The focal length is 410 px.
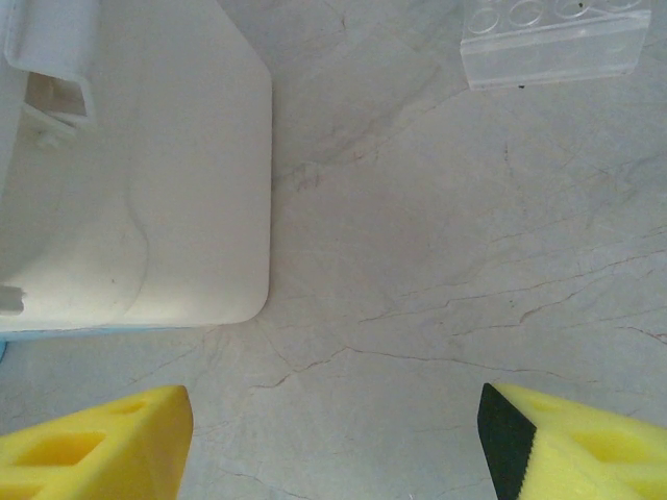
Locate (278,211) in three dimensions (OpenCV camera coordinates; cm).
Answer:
(-3.3, -2.6, 27.0)

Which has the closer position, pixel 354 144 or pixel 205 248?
pixel 205 248

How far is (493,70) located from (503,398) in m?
0.186

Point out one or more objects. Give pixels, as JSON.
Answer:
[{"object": "clear rack", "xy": [551, 43]}]

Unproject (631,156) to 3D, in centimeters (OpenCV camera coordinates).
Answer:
(13.9, -4.4, 18.6)

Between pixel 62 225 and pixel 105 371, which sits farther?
pixel 105 371

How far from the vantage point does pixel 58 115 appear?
0.119 meters

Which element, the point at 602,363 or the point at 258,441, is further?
the point at 258,441

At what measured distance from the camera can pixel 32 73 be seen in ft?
0.370

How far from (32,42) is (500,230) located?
0.196 m

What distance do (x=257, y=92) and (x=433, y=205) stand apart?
13.3cm

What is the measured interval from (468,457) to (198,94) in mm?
216

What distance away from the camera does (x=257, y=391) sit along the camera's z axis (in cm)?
24.7

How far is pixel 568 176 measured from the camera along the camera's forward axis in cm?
19.6

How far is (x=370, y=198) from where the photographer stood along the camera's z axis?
0.242 m

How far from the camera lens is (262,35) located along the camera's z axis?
31.7 cm

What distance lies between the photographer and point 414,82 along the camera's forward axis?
0.246m

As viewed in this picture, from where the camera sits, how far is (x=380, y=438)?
8.19 inches
